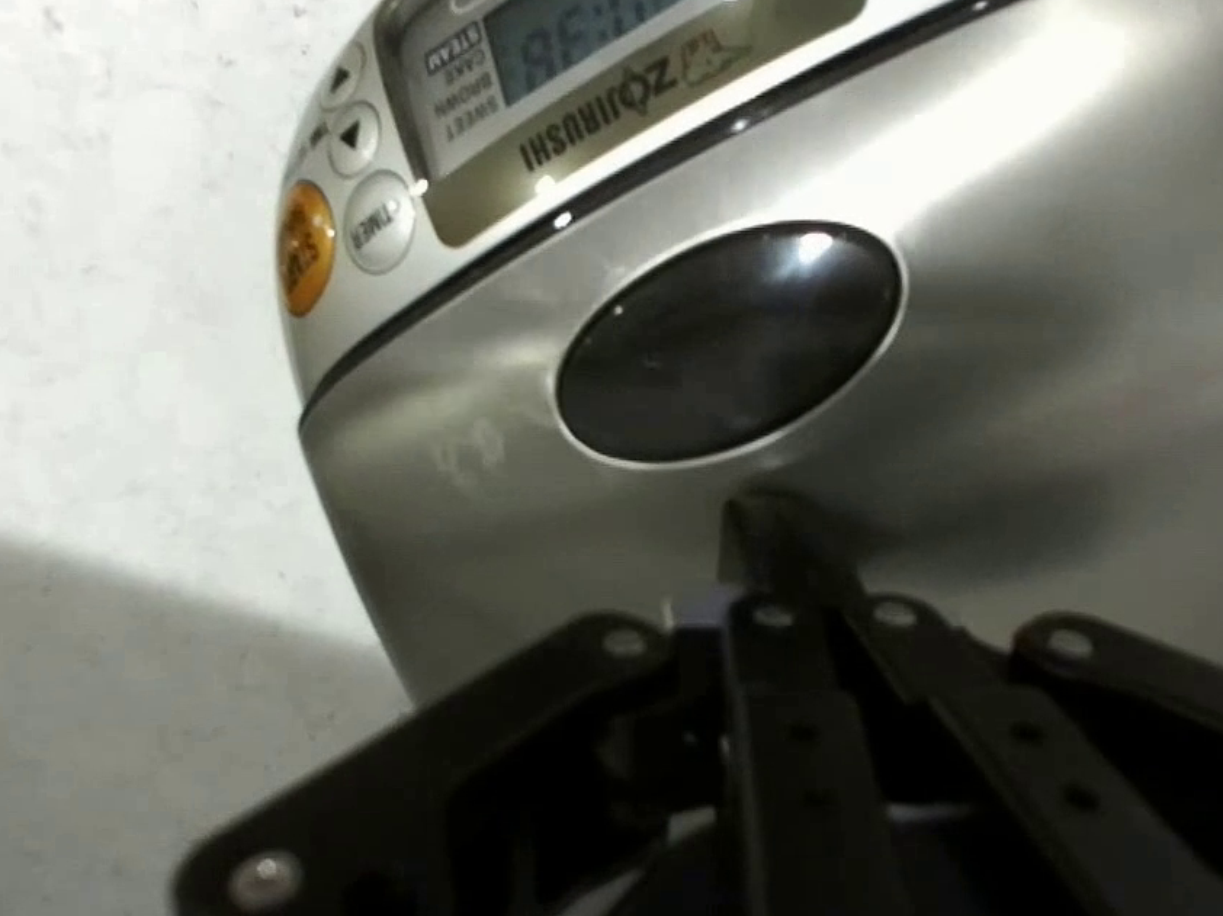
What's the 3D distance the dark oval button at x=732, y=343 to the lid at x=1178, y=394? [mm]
67 mm
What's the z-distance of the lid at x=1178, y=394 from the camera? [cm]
16.1 cm
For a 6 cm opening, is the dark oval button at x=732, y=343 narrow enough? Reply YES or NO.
YES
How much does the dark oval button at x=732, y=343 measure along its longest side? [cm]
6.1 cm
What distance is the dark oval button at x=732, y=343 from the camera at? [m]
0.175 m
